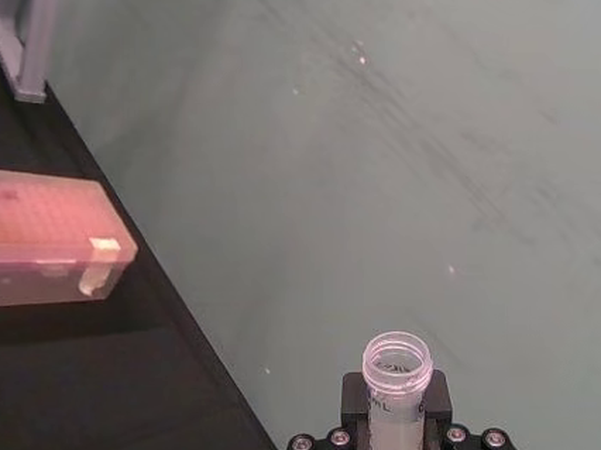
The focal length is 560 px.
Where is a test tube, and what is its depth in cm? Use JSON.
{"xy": [397, 366], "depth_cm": 15.0}
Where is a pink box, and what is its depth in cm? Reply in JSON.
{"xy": [6, 236], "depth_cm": 34.8}
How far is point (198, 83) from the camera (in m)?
1.018
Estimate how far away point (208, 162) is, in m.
0.993
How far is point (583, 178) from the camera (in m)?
0.636
